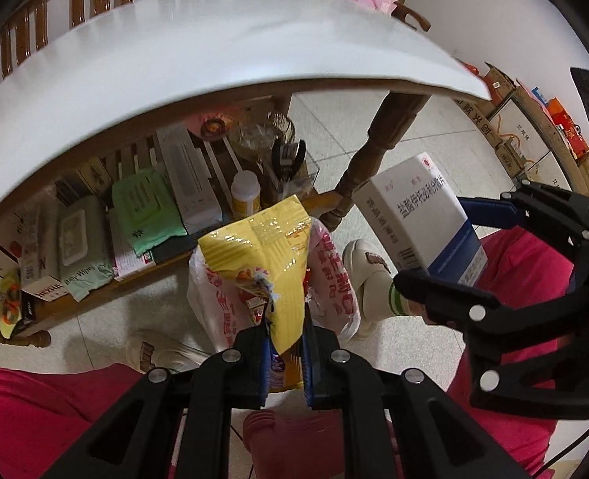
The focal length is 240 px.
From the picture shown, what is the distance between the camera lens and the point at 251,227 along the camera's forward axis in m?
0.079

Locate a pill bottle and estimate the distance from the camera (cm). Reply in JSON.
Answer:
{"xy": [245, 194], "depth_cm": 36.8}

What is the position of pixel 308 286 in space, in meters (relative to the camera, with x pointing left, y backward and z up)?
(-0.029, -0.473, -0.094)

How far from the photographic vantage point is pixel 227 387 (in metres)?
0.062

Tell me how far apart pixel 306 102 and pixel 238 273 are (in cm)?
99.0

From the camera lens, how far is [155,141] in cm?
40.0

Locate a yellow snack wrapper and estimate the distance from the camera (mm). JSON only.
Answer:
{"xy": [267, 260], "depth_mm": 75}

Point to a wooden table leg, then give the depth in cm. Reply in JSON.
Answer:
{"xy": [374, 151], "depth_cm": 36.8}

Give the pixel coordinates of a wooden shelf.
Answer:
(163, 266)

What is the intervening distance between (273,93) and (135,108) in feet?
0.226

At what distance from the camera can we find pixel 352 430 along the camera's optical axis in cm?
4.3

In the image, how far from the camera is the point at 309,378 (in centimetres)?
6.9

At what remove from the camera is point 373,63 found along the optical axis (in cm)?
11.7

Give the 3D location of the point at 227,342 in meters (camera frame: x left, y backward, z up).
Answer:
(0.102, -0.332, -0.156)

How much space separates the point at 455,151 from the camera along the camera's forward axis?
993mm

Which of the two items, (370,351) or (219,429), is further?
(370,351)

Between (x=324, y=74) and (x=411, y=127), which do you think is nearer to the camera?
(x=324, y=74)

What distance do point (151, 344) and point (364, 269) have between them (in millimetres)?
501

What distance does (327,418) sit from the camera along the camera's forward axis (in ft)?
1.109

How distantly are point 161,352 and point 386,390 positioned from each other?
0.474m
